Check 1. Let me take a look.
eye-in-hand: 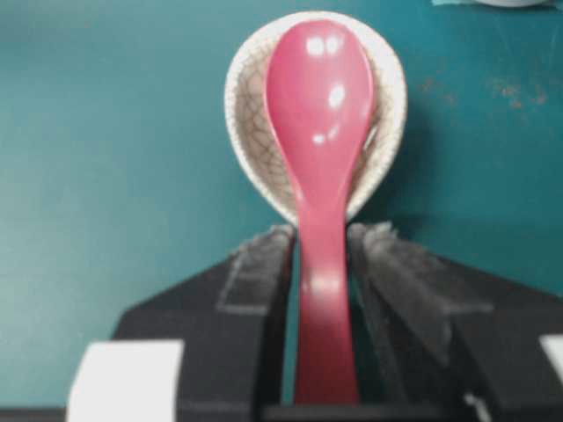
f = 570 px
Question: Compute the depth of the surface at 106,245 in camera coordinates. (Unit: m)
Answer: 0.202 m

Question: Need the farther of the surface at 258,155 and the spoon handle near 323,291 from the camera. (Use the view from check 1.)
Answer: the surface at 258,155

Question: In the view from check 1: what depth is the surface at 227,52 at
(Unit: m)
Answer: 0.244 m

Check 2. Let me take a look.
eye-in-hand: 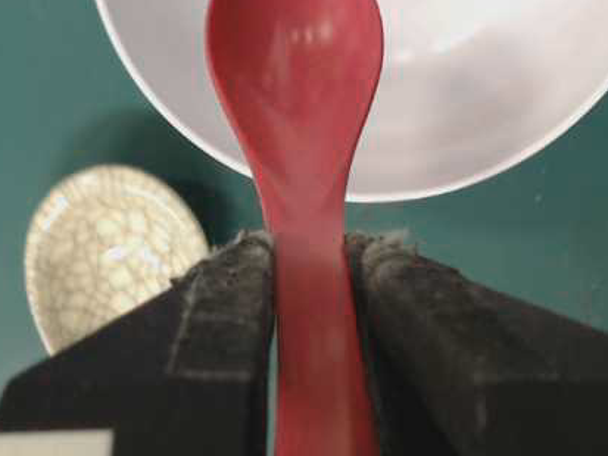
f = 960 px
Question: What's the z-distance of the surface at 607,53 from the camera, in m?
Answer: 0.255 m

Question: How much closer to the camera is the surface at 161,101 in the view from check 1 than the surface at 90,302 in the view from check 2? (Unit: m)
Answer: 0.095 m

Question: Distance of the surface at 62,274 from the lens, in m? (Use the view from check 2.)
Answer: 0.320 m

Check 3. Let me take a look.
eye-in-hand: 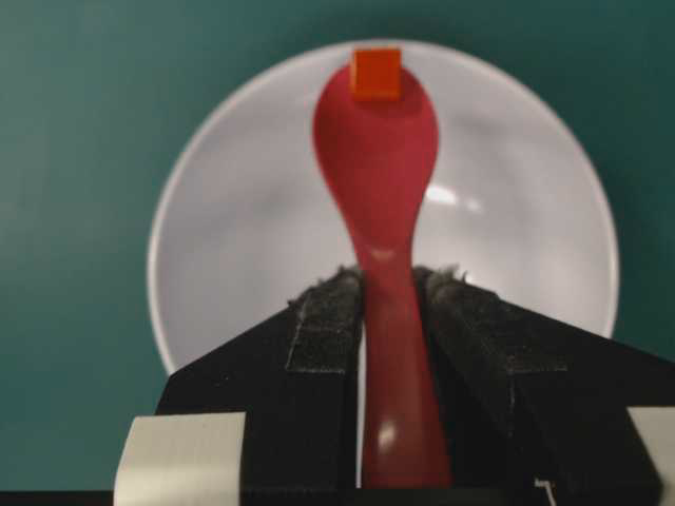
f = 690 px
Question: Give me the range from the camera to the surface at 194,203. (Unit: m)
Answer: 0.248 m

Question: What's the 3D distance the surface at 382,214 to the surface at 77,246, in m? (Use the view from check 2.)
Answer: 0.104 m

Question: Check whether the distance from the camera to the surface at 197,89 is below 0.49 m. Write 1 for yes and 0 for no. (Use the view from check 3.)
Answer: 1

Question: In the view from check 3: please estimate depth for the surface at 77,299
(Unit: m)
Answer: 0.302 m

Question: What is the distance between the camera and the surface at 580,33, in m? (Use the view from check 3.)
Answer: 0.303 m

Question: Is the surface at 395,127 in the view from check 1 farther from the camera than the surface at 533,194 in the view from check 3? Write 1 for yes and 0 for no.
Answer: 0

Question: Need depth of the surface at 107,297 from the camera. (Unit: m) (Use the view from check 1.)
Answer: 0.192 m

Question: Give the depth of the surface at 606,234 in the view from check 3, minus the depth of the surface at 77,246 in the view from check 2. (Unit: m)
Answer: -0.092 m

